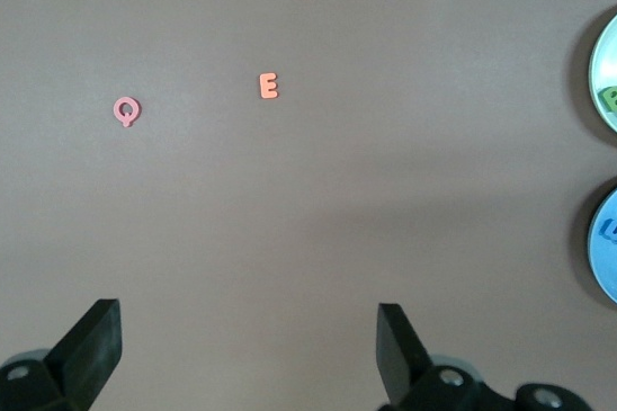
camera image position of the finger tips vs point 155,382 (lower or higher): higher
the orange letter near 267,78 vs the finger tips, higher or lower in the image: higher
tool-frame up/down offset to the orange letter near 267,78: up 13 cm
